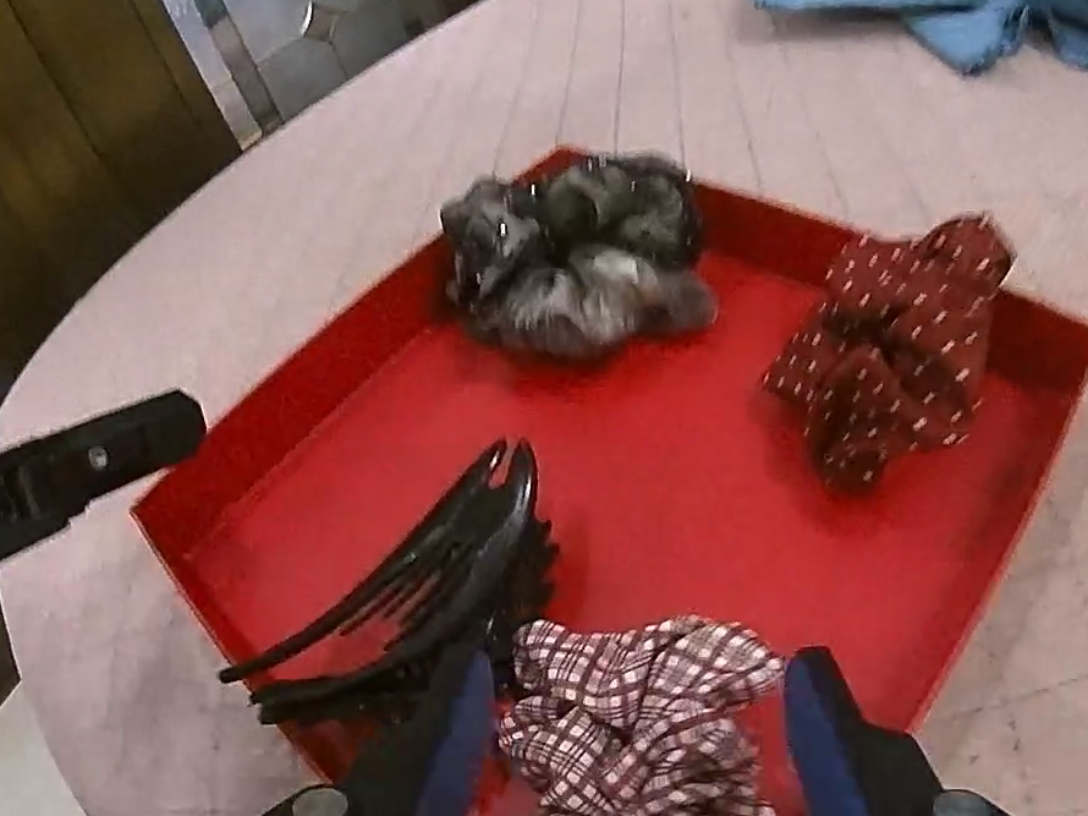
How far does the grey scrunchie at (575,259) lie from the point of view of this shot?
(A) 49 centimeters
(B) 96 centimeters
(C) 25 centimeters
C
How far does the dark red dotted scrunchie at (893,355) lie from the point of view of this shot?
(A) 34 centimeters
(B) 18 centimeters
B
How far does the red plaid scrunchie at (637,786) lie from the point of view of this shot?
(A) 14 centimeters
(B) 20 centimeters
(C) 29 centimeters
A
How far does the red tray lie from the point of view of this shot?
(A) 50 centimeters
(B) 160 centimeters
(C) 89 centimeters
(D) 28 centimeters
D
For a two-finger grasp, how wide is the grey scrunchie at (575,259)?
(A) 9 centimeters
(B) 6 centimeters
A
